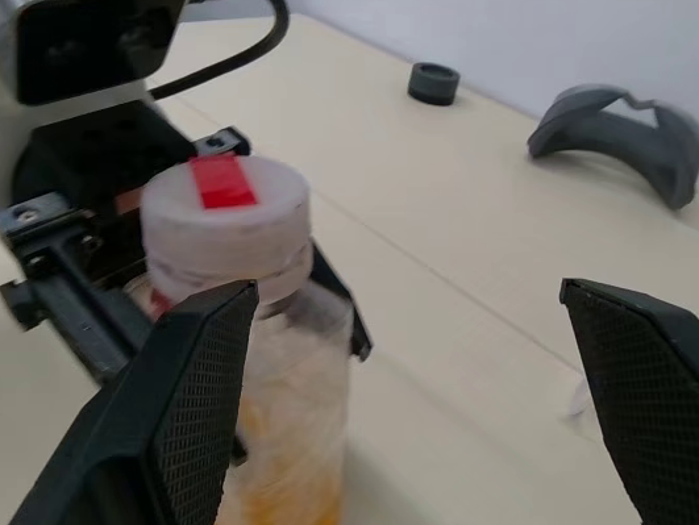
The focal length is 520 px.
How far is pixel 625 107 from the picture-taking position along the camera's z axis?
531 mm

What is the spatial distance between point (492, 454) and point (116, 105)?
23.3 cm

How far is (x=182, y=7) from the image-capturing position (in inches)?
4.83

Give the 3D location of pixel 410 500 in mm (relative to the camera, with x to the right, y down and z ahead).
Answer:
(28, 110, 240)

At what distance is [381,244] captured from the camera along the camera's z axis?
39.2 cm

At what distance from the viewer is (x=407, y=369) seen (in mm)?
301

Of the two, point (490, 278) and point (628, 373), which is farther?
point (490, 278)

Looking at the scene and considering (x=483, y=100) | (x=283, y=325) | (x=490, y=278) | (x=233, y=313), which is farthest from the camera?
(x=483, y=100)

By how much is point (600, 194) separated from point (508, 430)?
333mm

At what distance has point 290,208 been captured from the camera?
115 millimetres

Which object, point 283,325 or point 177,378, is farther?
point 283,325

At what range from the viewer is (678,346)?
2.70 inches

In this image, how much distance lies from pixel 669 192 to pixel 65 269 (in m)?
0.549

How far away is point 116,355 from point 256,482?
0.168 ft

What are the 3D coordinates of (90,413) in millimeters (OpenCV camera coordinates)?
(-31, 18, 62)

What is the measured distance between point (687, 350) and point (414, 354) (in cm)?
24.6

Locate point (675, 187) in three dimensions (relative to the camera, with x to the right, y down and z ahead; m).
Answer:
(0.322, -0.074, 0.495)

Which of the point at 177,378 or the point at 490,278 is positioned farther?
the point at 490,278

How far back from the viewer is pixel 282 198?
0.382 ft

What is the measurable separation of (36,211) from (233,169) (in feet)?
0.168

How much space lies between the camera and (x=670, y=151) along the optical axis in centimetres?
49.0

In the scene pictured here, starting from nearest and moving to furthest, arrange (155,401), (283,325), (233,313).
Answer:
(155,401), (233,313), (283,325)

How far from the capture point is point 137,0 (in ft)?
0.370
